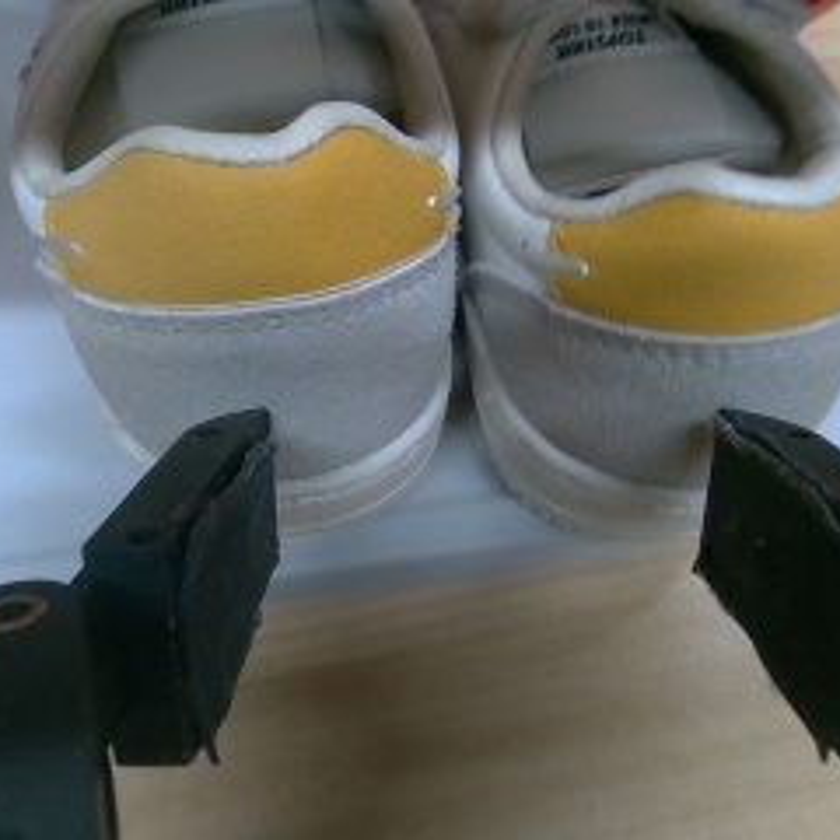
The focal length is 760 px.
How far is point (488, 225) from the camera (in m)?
0.115
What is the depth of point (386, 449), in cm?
12.4
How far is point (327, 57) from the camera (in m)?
0.114
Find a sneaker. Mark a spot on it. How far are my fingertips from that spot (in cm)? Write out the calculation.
Where the fingertips would meet: at (485, 471), depth ≈ 11.4 cm
Sneaker: at (278, 302), depth ≈ 10.5 cm
Forward = object depth - fingertip depth = 10.5 - 11.4 = -0.9 cm
Right of the fingertips ≈ -2.9 cm
Down from the fingertips ≈ -2.4 cm
Straight-line distance = √(forward² + right² + down²) = √((-0.9)² + (-2.9)² + (-2.4)²) = 3.9 cm
